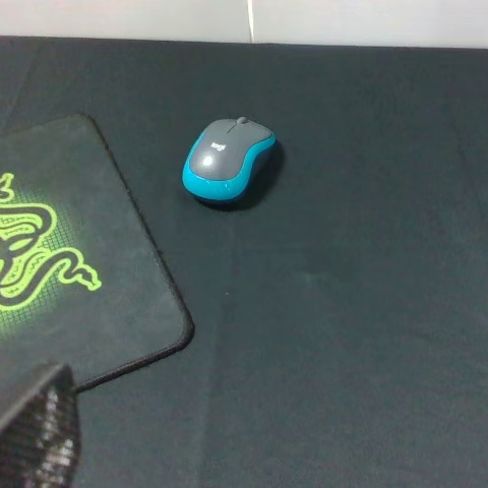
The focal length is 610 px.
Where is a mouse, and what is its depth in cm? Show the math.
Pixel: (231, 151)
Opposite edges: (197, 138), (253, 177)
Size in the image = √((253 - 197)² + (177 - 138)²) = 68 px
Actual size ≈ 5.7 cm
Distance = focal length × actual size / size in the image = 610 × 5.7 / 68 = 51.1 cm
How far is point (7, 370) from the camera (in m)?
0.410
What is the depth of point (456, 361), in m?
0.407
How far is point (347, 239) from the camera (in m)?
0.479
